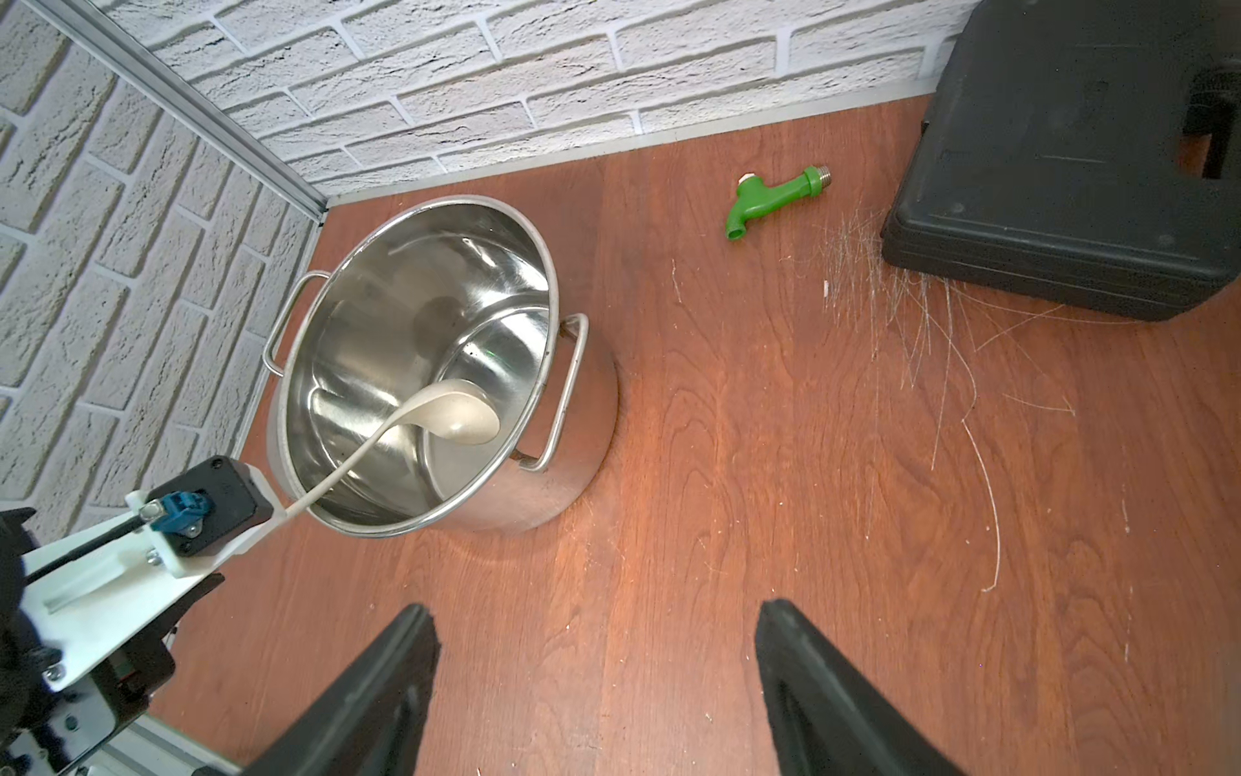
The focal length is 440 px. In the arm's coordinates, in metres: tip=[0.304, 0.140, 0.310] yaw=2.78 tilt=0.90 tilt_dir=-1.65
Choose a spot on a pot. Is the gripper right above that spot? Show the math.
Pot: at (577, 463)
Where the gripper would land: (723, 587)
Gap right in the picture ≈ -0.111 m
Gap up in the picture ≈ 0.094 m
Picture right, in the arm's axes = (cos(yaw), sin(yaw)) = (cos(2.78), sin(2.78)) = (-0.935, 0.354)
Picture up, in the arm's axes = (-sin(yaw), cos(yaw)) = (-0.354, -0.935)
Move = gap right × picture right + gap up × picture up = -0.111 × (-0.935, 0.354) + 0.094 × (-0.354, -0.935) = (0.071, -0.127) m
New position = tip + move = (0.304, 0.140) + (0.071, -0.127) = (0.375, 0.013) m
Distance to move = √(0.071² + (-0.127)²) = 0.145 m
Lined up (within 0.02 m)? 0.145 ≥ 0.02, so no
